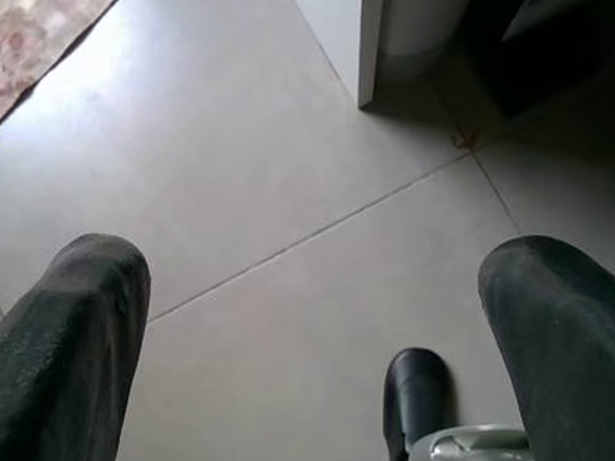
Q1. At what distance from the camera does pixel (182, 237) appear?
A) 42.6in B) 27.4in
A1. B) 27.4in

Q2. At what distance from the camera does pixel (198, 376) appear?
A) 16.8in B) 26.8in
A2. B) 26.8in

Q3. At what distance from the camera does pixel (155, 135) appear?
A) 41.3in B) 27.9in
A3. B) 27.9in

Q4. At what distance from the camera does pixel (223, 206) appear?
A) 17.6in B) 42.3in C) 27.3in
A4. C) 27.3in

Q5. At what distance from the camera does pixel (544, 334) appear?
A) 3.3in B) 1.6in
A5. A) 3.3in

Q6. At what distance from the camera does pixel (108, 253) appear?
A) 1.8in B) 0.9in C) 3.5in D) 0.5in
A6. C) 3.5in

